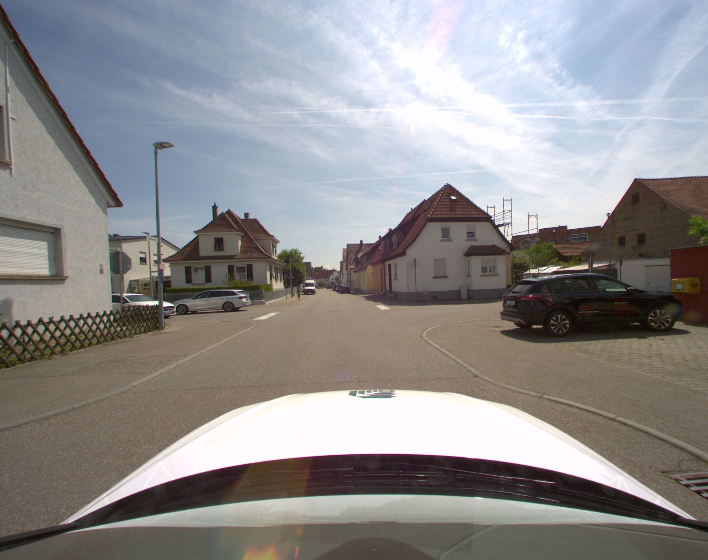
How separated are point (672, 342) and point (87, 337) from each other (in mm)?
14827

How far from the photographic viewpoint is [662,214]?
75.3ft

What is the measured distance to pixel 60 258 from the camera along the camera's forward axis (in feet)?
28.4

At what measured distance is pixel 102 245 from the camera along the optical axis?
10.0m

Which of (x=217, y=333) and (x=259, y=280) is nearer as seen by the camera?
(x=217, y=333)

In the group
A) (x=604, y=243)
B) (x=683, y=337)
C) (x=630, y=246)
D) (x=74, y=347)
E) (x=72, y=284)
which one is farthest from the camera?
(x=604, y=243)

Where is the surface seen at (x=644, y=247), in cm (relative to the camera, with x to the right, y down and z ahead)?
(2677, -292, 2462)

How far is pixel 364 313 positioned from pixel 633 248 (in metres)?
29.0

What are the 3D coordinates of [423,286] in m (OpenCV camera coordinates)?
(5.38, 0.54, 21.37)

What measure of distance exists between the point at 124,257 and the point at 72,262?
3.31 m

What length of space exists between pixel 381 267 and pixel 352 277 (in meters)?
33.8

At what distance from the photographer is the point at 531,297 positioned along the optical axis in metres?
7.40

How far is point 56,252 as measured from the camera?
8.62 m

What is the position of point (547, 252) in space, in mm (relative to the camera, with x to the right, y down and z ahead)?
(24291, -3384, 34175)

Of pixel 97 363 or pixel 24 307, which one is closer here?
pixel 97 363

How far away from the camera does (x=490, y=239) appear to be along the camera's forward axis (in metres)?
22.0

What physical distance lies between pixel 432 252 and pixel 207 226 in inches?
880

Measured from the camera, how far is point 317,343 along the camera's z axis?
7288mm

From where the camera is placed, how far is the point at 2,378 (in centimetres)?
501

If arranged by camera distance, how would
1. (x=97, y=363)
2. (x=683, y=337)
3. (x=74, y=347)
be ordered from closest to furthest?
(x=97, y=363) → (x=683, y=337) → (x=74, y=347)

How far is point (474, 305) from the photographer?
1668 cm

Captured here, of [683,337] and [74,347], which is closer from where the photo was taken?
[683,337]

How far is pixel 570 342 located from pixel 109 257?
47.1ft
